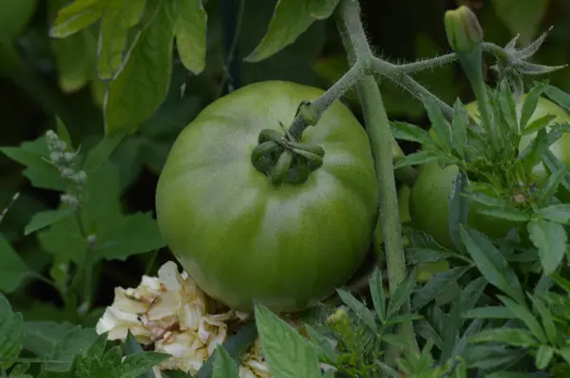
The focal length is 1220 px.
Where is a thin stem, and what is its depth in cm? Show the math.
Position in the image: (408, 84)
Edge pixels: (372, 60), (452, 113)
Apparent span = √((452 - 372)² + (113 - 60)²) = 96 px
Physical span ≈ 3.8 cm
Depth = focal length × physical span / apparent span = 1220 × 3.8 / 96 = 48.3 cm
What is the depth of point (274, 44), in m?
0.522
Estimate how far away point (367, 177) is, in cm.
48.1
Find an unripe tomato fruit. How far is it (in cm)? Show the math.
Position in the image: (262, 214)
Edge pixels: (190, 124), (344, 282)
Apparent span = √((344 - 190)² + (282 - 124)²) = 221 px
Physical span ≈ 8.6 cm
Depth = focal length × physical span / apparent span = 1220 × 8.6 / 221 = 47.5 cm
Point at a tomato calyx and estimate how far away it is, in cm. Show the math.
Position in the image: (285, 157)
Edge pixels: (254, 149), (321, 165)
Apparent span = √((321 - 254)² + (165 - 149)²) = 69 px
Physical span ≈ 2.6 cm
Depth = focal length × physical span / apparent span = 1220 × 2.6 / 69 = 46.0 cm
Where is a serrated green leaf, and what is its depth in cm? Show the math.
Position in the image: (491, 263)
Edge pixels: (462, 226), (522, 301)
Apparent span = √((522 - 462)² + (301 - 226)²) = 96 px
Physical span ≈ 3.1 cm
Depth = focal length × physical span / apparent span = 1220 × 3.1 / 96 = 39.4 cm
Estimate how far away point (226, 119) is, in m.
0.491
